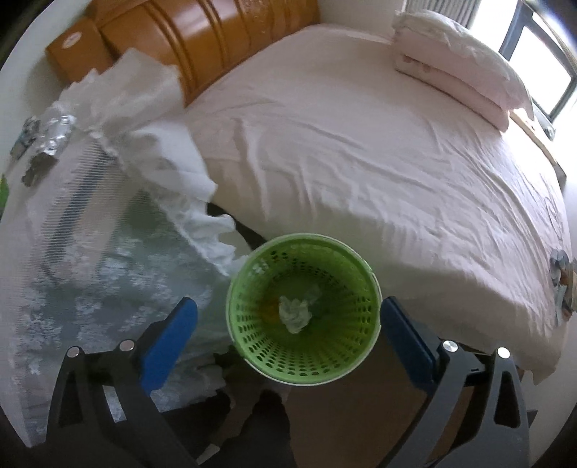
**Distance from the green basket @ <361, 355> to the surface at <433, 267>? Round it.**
The straight-line distance between the surface at <433, 267> and the green basket @ <361, 355> is 0.23 m.

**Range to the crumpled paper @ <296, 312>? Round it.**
Seen from the camera, the crumpled paper @ <296, 312> lies at a depth of 0.53 m.

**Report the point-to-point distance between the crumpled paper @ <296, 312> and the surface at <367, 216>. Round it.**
The crumpled paper @ <296, 312> and the surface at <367, 216> sit about 0.29 m from each other.

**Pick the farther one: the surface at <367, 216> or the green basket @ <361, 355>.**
Given the surface at <367, 216> and the green basket @ <361, 355>, the farther one from the lens is the surface at <367, 216>.

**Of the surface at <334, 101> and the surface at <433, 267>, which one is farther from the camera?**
Given the surface at <433, 267> and the surface at <334, 101>, the farther one from the lens is the surface at <334, 101>.

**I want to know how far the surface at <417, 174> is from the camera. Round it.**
Seen from the camera, the surface at <417, 174> lies at a depth of 0.47 m.

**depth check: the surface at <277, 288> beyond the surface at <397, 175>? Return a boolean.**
true

